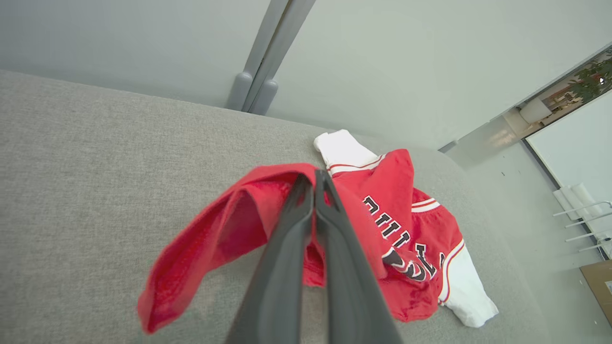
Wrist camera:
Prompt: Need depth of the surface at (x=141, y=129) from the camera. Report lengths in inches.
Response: 9.0 in.

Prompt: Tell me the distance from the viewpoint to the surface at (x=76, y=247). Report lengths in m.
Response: 0.153 m.

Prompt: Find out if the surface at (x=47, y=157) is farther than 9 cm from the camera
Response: Yes.

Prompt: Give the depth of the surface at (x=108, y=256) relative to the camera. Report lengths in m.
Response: 0.160 m.

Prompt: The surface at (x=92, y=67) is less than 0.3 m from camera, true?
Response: No.

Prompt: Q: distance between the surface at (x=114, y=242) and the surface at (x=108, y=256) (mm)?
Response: 10 mm.

